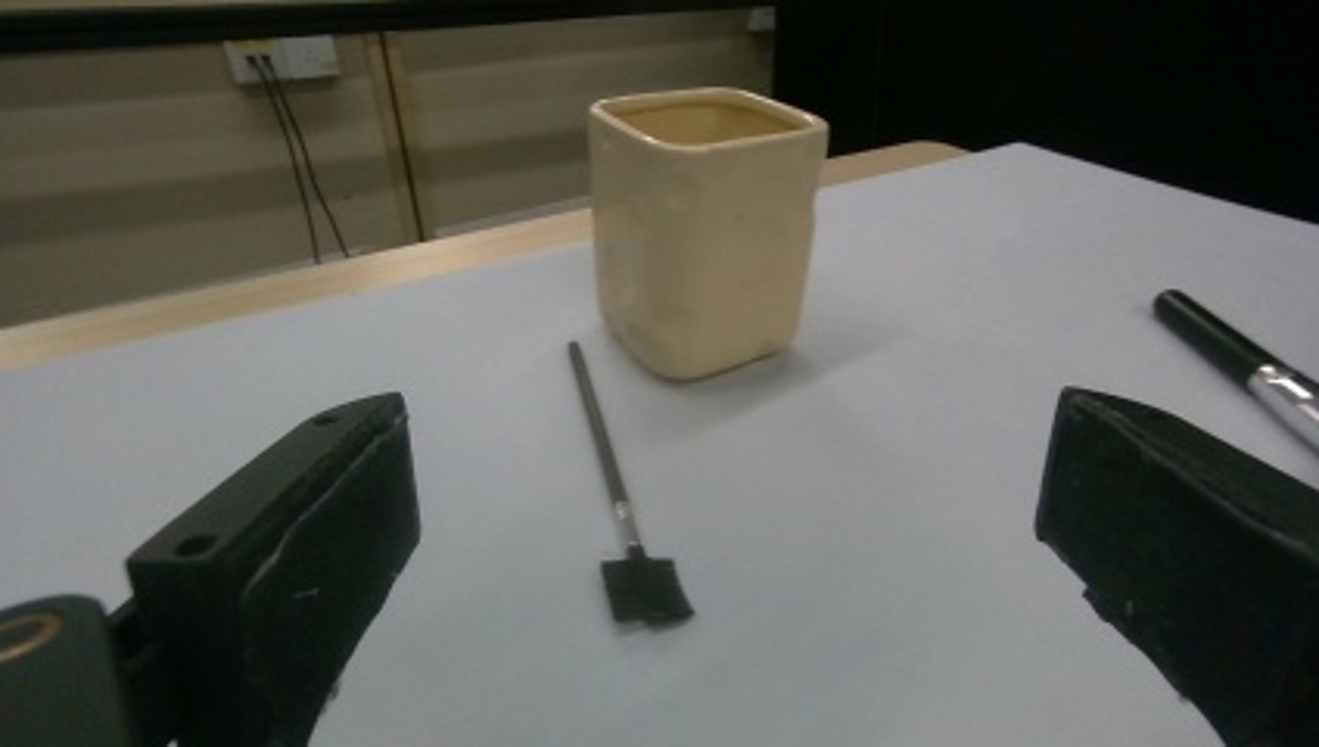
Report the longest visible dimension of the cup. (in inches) 5.3 in
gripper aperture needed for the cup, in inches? 3.8 in
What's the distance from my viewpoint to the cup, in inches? 10.2 in
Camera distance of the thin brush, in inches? 9.9 in
